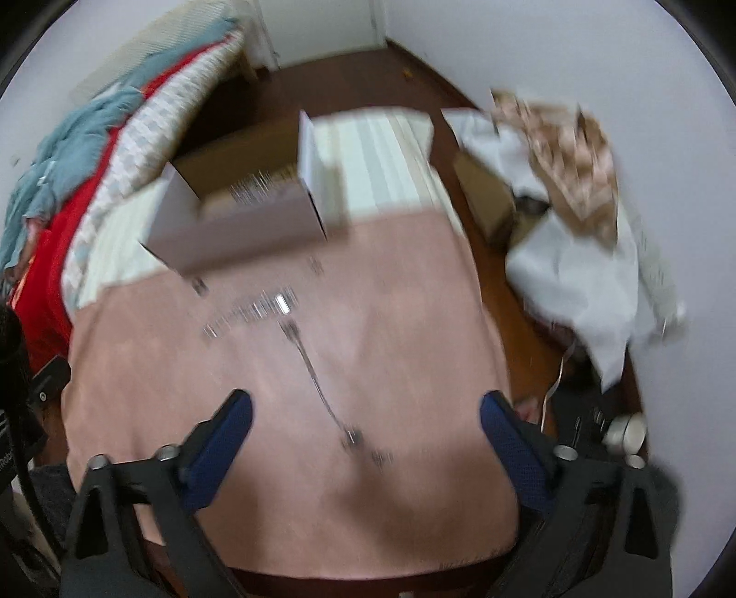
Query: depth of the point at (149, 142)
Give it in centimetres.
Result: 45.6 cm.
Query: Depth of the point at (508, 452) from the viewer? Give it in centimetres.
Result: 7.9 cm.
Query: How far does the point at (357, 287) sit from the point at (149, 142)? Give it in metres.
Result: 0.703 m.
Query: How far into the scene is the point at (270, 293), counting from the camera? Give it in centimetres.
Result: 25.1 cm.
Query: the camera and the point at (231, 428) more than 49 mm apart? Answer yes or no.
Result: Yes.
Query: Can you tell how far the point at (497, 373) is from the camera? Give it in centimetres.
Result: 20.7 cm.
